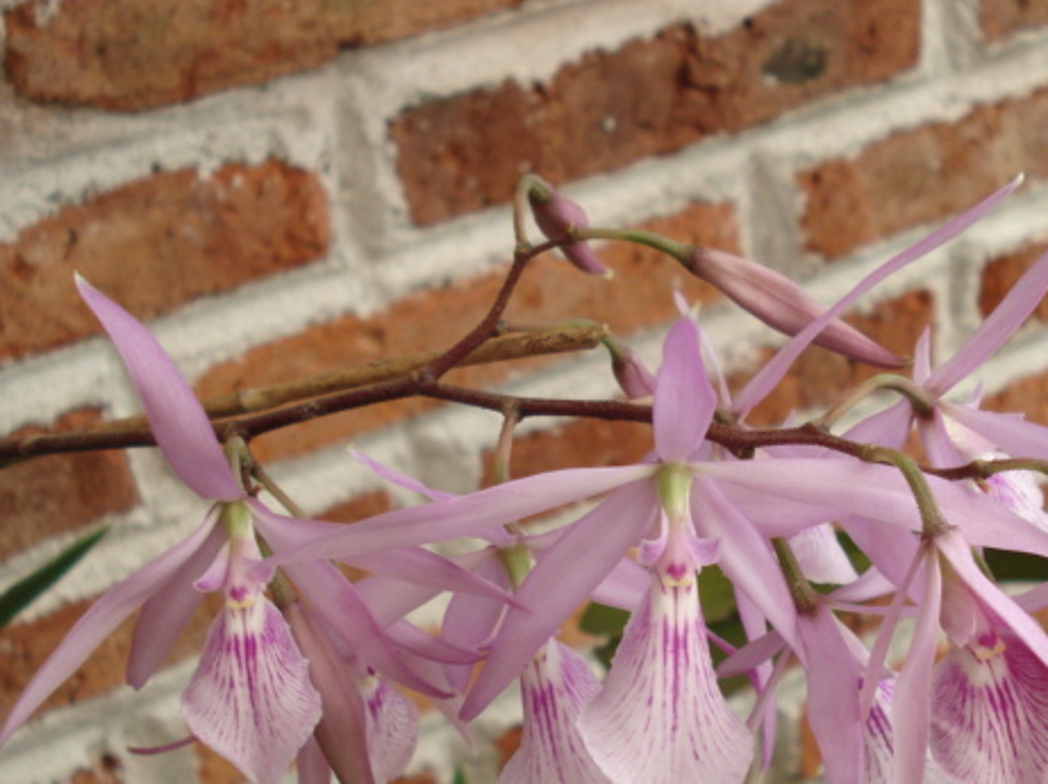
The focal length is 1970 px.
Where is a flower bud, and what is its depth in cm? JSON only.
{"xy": [783, 305], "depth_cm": 42.0}
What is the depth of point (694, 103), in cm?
67.9
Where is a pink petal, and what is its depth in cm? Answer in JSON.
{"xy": [464, 514], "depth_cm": 37.0}
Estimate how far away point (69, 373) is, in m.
0.601
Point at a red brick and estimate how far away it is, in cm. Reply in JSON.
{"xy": [462, 314], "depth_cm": 66.6}
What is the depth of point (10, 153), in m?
0.572
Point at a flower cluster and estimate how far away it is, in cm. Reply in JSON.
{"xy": [649, 566], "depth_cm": 39.3}
